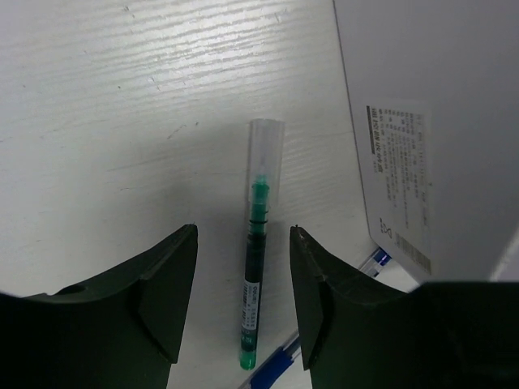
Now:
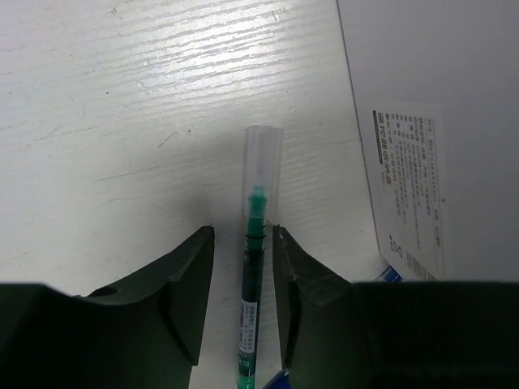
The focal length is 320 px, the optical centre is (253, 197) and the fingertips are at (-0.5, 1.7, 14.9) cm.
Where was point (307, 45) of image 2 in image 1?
[307, 45]
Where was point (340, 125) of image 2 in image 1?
[335, 118]
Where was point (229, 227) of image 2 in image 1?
[232, 213]
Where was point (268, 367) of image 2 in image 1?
[269, 342]
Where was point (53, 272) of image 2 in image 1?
[65, 258]
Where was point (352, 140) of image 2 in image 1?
[346, 132]
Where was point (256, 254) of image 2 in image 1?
[259, 238]
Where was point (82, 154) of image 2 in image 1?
[94, 145]
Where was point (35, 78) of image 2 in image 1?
[49, 72]
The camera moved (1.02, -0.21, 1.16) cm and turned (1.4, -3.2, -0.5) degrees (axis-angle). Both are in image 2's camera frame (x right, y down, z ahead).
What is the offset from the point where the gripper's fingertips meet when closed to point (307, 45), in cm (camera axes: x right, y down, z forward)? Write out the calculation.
In image 1: (307, 45)
Lens distortion: small
With the camera's turn undone = (307, 45) rotated by (-1.4, 3.2, 0.5) degrees = (326, 53)
Disparity in x = 326 - 307 = 19 px
Pixels from centre = 326 - 253 = 73 px
Depth = (focal length · move right - pixels from centre · move ahead) / disparity = (320 · 1.02 - 73 · 1.16) / 19 = (326.4 - 84.68) / 19 = 241.72 / 19 = 12.7 cm
Right of the camera = (x - centre x) · depth / focal length = (307 - 253) · 12.7 / 320 = 2.1 cm
Down from the camera = (y - centre y) · depth / focal length = (45 - 197) · 12.7 / 320 = -6.0 cm
Offset = (right, down, depth) - fingertips = (2.1, -6.0, 12.7) - (-0.5, 1.7, 14.9) = (2.6, -7.7, -2.2) cm
If I closed now, would that point be between the fingertips? no
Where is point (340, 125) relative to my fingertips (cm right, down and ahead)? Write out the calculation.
In image 1: (335, 118)
Lens distortion: small
With the camera's turn undone = (335, 118) rotated by (-1.4, 3.2, 0.5) degrees = (354, 126)
Disparity in x = 354 - 340 = 14 px
Pixels from centre = 354 - 253 = 101 px
Depth = (focal length · move right - pixels from centre · move ahead) / disparity = (320 · 1.02 - 101 · 1.16) / 14 = (326.4 - 117.16) / 14 = 209.24 / 14 = 14.9 cm
Right of the camera = (x - centre x) · depth / focal length = (340 - 253) · 14.9 / 320 = 4.1 cm
Down from the camera = (y - centre y) · depth / focal length = (125 - 197) · 14.9 / 320 = -3.4 cm
Offset = (right, down, depth) - fingertips = (4.1, -3.4, 14.9) - (-0.5, 1.7, 14.9) = (4.6, -5.1, 0.0) cm
If I closed now, would that point be between the fingertips? no
